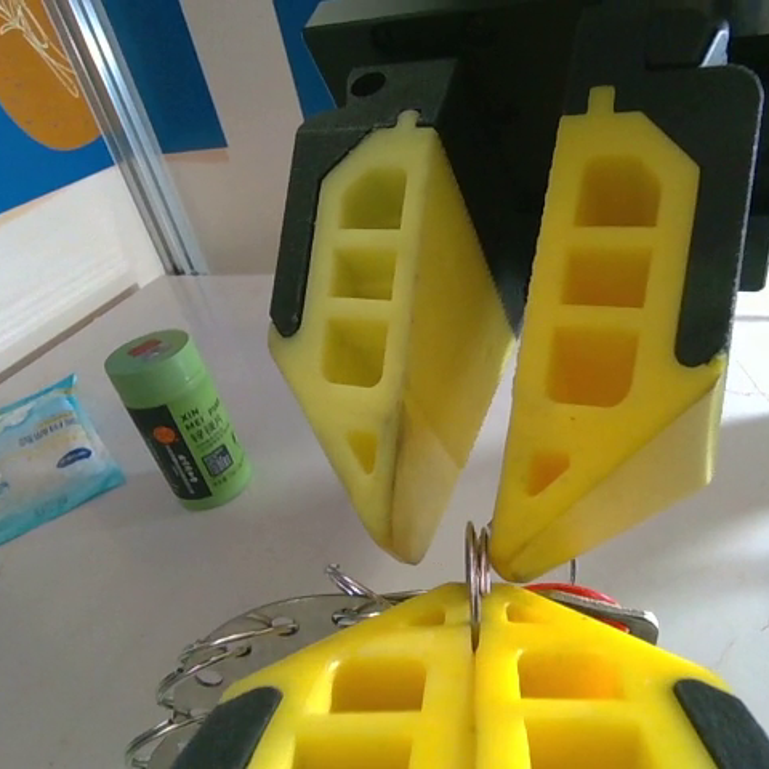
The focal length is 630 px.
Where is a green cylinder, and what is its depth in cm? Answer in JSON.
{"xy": [157, 375], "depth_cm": 34.9}
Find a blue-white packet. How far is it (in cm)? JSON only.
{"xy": [40, 460], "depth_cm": 45.4}
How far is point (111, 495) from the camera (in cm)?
42.7
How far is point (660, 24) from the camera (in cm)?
8.5
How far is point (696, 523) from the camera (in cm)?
33.5
